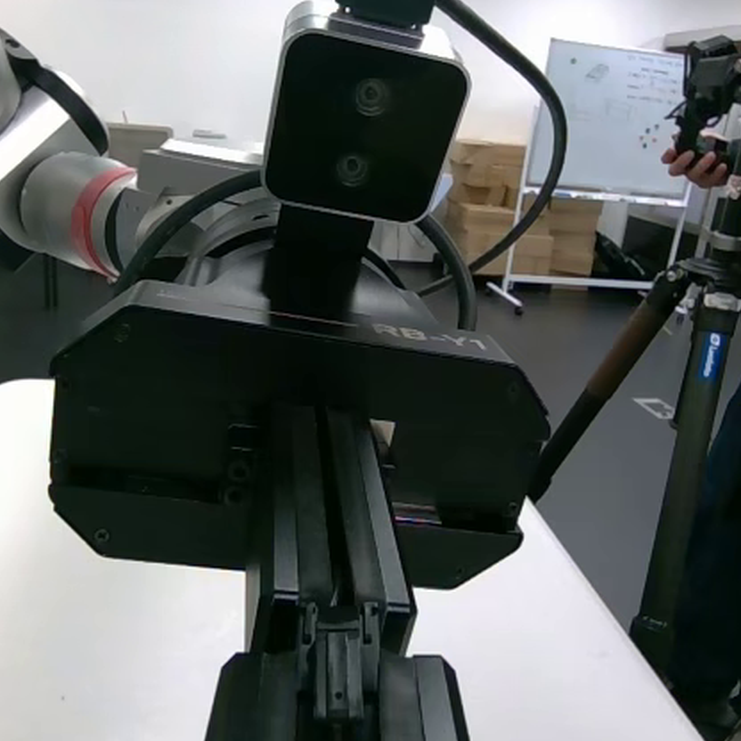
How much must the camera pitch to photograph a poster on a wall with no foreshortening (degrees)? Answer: 20 deg
